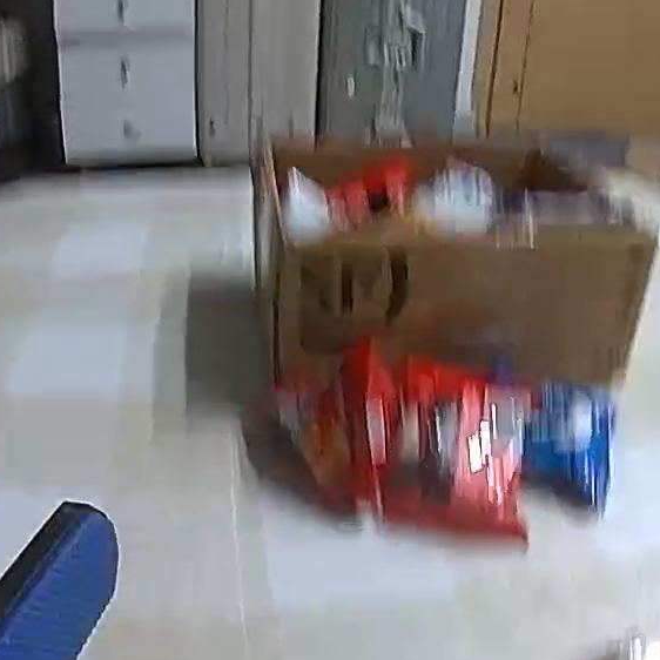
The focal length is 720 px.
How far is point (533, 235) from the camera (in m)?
0.409
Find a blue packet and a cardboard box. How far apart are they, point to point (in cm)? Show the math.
Blue packet: at (570, 426), depth ~ 39.7 cm
Cardboard box: at (551, 300), depth ~ 43.0 cm
Difference in the image plane ~ 7.3 cm
Depth difference = 43.0 - 39.7 = 3.3 cm
Total distance = sqrt(difference in the image plane**2 + depth difference**2) = sqrt(7.3**2 + 3.3**2) = 8.0 cm
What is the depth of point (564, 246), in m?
0.412
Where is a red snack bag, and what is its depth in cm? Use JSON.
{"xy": [452, 490], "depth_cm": 35.1}
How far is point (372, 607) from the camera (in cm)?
30.1
